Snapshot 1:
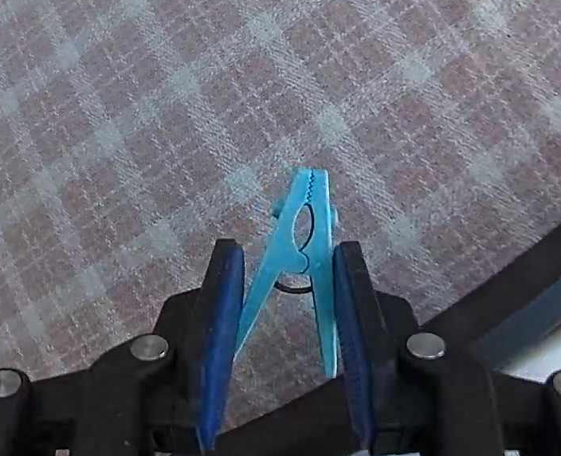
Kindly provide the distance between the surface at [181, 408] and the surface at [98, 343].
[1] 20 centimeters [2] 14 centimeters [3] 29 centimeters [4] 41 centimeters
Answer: [2]
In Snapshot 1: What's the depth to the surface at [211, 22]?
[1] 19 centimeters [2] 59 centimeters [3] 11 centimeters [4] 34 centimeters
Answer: [1]
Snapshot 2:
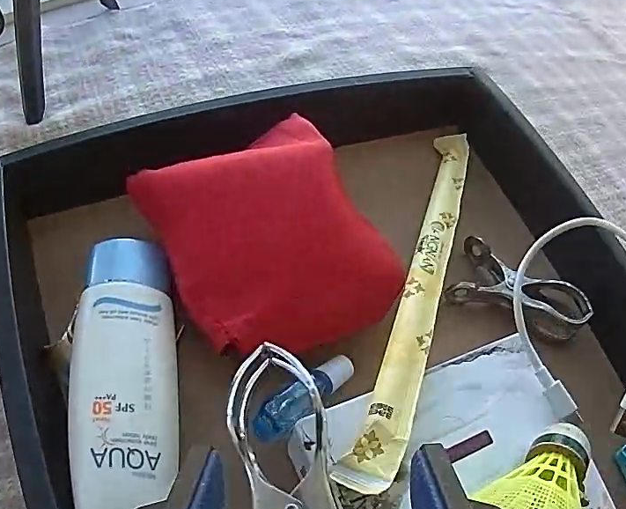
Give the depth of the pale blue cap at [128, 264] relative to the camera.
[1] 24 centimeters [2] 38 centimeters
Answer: [1]
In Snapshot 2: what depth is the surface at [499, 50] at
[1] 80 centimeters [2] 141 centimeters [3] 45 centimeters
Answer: [3]
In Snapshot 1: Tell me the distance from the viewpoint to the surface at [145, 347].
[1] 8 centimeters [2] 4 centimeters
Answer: [1]
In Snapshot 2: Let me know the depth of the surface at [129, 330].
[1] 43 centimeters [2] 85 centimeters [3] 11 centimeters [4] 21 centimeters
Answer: [4]
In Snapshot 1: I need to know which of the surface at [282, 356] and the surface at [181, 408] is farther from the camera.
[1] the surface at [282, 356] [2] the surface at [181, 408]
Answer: [1]
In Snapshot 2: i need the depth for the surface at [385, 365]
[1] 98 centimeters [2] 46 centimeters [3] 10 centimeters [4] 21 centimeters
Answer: [4]
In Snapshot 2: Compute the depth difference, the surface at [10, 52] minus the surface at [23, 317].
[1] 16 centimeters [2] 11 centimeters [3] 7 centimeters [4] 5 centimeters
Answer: [1]
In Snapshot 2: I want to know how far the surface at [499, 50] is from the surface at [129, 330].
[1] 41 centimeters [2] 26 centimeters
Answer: [1]
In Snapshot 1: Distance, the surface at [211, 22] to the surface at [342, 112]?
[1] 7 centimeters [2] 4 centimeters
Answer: [1]
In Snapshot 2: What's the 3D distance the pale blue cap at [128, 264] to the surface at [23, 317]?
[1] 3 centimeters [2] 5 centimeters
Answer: [2]
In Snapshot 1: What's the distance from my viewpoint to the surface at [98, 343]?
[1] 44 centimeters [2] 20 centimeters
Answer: [2]
